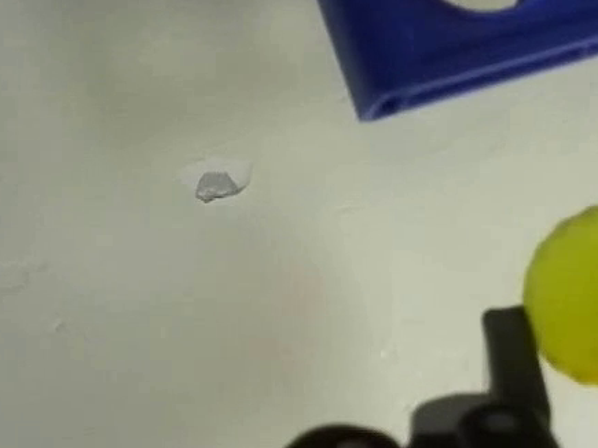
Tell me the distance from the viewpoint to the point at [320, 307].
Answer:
Somewhere near 31.1 cm.
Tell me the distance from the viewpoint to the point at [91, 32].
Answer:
Somewhere near 31.0 cm.
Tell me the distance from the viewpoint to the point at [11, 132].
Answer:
Somewhere near 30.0 cm.
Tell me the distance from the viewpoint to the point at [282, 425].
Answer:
Somewhere near 30.2 cm.
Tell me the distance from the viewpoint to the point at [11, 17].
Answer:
Somewhere near 30.5 cm.
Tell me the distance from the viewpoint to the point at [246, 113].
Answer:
Somewhere near 31.7 cm.
